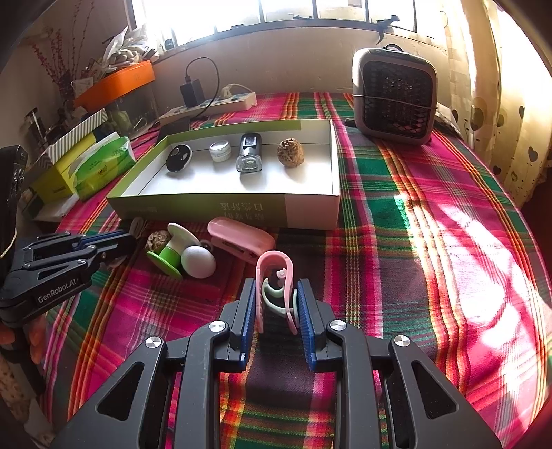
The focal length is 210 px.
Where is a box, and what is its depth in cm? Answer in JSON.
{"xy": [310, 210], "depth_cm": 15.0}
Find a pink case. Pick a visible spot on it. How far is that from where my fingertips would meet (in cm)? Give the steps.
Where the fingertips would meet: at (276, 290), depth: about 12.9 cm
Pink case: at (241, 238), depth: about 14.1 cm
Ahead = object depth - fingertip depth = 14.1 - 12.9 = 1.2 cm
Right of the fingertips: about -2.3 cm
Down from the fingertips: about -3.2 cm
Straight-line distance = sqrt(ahead^2 + right^2 + down^2) = sqrt(1.2^2 + (-2.3)^2 + (-3.2)^2) = 4.1 cm
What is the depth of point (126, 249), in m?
0.159
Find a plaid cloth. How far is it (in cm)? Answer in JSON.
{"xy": [414, 214], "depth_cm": 16.1}
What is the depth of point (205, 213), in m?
0.171
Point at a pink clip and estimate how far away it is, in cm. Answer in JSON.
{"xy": [274, 276], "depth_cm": 12.5}
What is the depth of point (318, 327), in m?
0.074
